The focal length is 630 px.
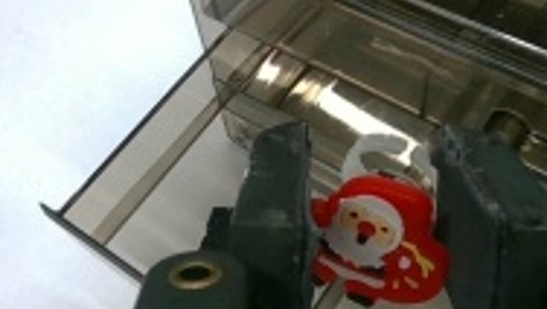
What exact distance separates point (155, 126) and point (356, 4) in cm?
7.6

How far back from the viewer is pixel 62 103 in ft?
0.928

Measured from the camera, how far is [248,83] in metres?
0.205

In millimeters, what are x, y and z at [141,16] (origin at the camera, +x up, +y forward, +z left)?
(67, 309, 63)

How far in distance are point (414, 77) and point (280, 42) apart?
4.4 centimetres

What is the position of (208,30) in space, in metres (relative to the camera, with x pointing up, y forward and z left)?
(0.039, 0.202, 0.020)

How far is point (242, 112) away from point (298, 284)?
0.145 metres

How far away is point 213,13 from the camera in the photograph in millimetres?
192

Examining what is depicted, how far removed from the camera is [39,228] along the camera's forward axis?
24.9 centimetres

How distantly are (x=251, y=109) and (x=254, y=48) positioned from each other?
0.086ft

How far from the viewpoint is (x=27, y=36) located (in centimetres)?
31.0

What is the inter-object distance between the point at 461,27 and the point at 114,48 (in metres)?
0.196

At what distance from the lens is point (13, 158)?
26.9 cm

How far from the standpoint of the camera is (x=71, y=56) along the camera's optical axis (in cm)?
29.8

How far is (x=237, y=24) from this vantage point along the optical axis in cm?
18.9

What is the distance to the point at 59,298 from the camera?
9.11 inches

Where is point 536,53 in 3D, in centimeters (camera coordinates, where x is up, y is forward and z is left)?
(2.2, 13.6, -5.9)
